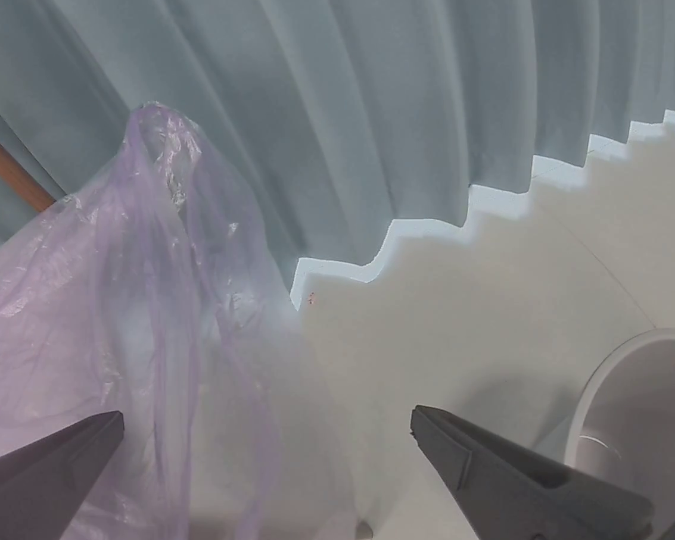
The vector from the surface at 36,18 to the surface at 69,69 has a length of 0.094 m.
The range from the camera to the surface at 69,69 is 0.267 m.
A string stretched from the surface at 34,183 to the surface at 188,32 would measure 0.276 m.
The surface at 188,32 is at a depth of 0.304 m.
